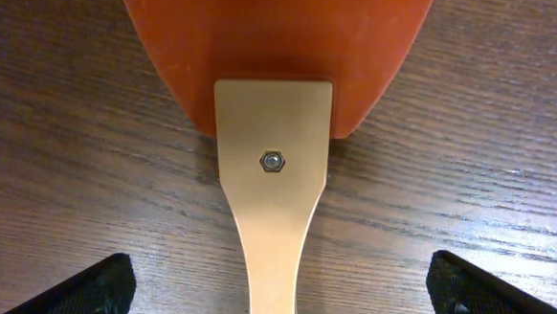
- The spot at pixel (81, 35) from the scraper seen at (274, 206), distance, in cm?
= 8.5
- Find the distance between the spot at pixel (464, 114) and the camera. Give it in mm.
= 104
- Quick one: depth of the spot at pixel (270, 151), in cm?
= 9.4
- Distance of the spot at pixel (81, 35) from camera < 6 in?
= yes
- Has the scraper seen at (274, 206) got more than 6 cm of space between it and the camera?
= yes
